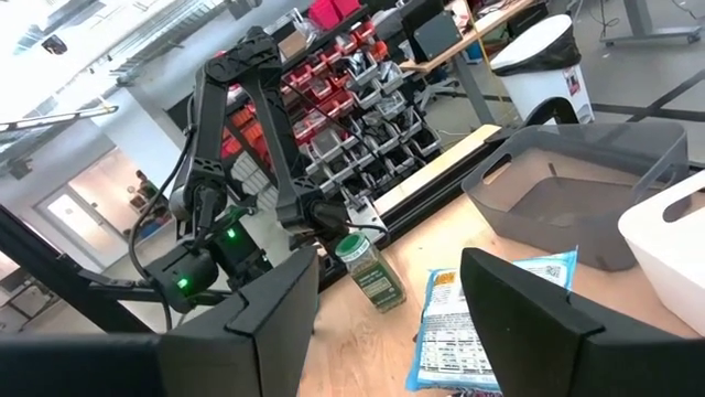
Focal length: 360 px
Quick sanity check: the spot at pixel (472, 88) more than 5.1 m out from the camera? no
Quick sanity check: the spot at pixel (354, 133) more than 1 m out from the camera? yes
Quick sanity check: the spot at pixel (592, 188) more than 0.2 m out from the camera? yes
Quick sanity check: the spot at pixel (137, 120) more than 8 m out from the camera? no
